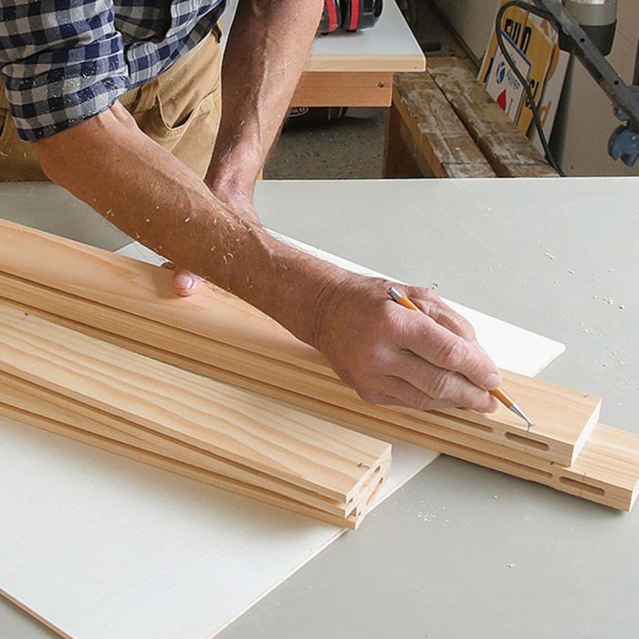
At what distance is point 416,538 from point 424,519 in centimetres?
3

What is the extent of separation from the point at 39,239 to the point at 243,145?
39 cm

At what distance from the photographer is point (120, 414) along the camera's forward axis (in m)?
1.10

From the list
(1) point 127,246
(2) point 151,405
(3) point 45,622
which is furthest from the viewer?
(1) point 127,246

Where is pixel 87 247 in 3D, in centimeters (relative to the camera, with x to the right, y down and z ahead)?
(-34, -10, 138)

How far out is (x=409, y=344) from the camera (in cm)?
106

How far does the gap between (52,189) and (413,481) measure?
927 millimetres

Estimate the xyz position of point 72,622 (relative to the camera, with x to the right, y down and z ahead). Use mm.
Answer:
(-239, 293, 910)

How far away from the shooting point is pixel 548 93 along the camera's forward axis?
3441 mm

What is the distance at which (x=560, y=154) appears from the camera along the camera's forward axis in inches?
135

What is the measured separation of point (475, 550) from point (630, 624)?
170 millimetres

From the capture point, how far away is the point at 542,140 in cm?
317

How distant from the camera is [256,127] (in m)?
1.64

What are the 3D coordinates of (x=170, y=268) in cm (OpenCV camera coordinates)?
(-22, -7, 136)

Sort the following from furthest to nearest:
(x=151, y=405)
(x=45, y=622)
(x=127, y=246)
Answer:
(x=127, y=246)
(x=151, y=405)
(x=45, y=622)

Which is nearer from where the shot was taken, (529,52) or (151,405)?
(151,405)

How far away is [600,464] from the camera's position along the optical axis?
1.07 meters

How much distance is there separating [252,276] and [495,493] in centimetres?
39

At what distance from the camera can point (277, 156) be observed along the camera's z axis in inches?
170

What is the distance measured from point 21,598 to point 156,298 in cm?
46

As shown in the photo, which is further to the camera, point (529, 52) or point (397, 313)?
point (529, 52)

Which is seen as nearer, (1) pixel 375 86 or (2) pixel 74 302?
(2) pixel 74 302

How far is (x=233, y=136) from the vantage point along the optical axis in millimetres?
1611
